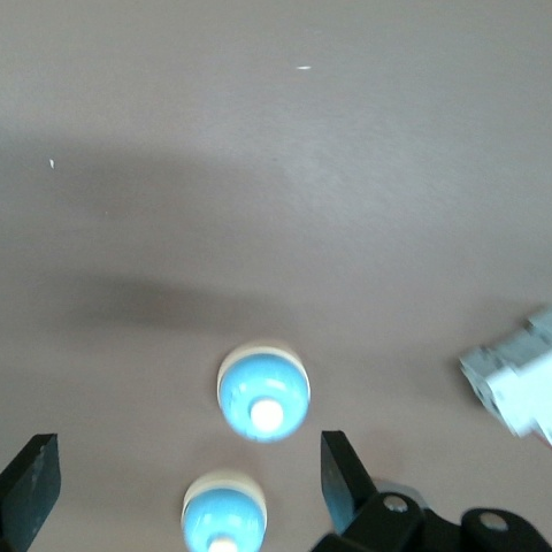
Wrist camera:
Prompt: Is the fingertip distance to the blue bell at (x=223, y=518) shorter than 40 centimetres? Return a boolean.
Response: True

